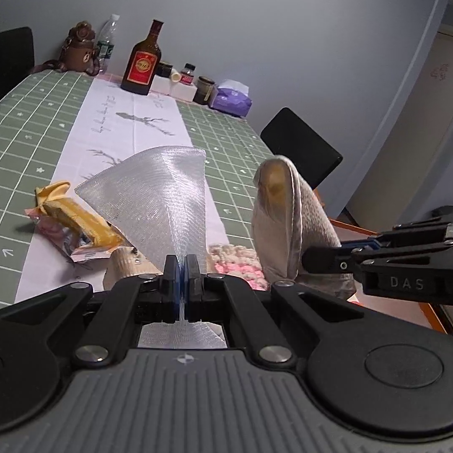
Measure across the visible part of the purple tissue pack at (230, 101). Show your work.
Actual size: about 14.9 cm
Endpoints: (213, 96), (250, 108)
Apparent size = sqrt((250 - 213)^2 + (108 - 96)^2) = 39 px
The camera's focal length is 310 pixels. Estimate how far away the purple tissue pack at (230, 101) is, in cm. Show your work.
Depth = focal length * actual size / apparent size = 310 * 14.9 / 39 = 118.4 cm
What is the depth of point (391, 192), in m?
2.338
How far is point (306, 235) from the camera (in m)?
0.208
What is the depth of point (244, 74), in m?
1.184
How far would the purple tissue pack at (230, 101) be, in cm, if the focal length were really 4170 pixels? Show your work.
Depth = focal length * actual size / apparent size = 4170 * 14.9 / 39 = 1593.2 cm
